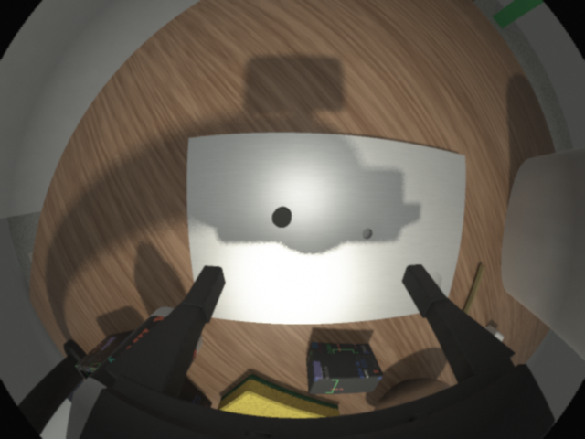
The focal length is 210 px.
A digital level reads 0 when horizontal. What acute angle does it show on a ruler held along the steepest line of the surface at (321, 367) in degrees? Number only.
90
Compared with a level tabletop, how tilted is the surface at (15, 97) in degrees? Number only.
90
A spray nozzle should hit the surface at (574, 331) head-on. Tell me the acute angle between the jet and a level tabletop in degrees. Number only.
6
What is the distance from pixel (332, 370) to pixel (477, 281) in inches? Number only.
6.2
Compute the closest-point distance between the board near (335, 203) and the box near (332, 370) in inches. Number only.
1.0
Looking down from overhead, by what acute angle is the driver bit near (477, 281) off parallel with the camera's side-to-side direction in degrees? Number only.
83
